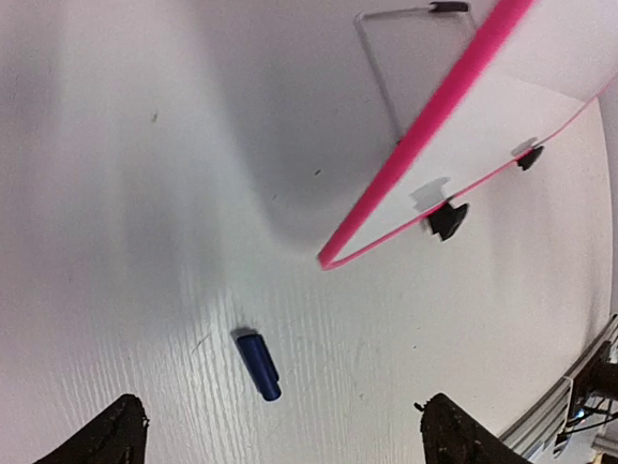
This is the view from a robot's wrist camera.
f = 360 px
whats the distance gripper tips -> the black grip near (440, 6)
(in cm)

The fingertips are 33.5 centimetres from the black grip near (440, 6).

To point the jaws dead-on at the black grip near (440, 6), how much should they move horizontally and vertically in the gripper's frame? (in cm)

The in-plane displacement from the gripper axis to the black grip near (440, 6) amounts to 13.7 centimetres to the right and 15.4 centimetres up.

